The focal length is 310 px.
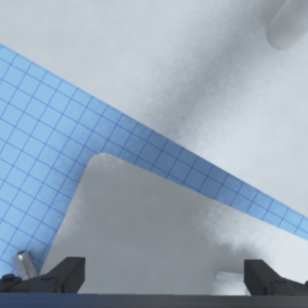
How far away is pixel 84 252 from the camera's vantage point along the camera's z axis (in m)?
0.198

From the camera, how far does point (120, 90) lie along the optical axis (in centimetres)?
85.3

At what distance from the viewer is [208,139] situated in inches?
33.03

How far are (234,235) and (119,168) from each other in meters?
0.085

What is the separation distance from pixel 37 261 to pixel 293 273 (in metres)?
0.162

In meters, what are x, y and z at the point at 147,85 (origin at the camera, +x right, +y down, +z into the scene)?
(-0.017, -0.189, 0.849)

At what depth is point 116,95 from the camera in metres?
0.854

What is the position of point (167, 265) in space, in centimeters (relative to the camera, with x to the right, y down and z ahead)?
(0.9, 7.1, 19.5)

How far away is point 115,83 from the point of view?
85.4 cm

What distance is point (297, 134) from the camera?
825 mm

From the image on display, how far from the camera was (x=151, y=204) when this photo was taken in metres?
0.196

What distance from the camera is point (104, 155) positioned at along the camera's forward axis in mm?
198

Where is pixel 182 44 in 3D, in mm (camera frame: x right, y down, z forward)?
(79, -300, 844)

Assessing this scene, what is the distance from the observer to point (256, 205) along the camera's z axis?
19.3cm

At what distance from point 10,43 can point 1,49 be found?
768 millimetres
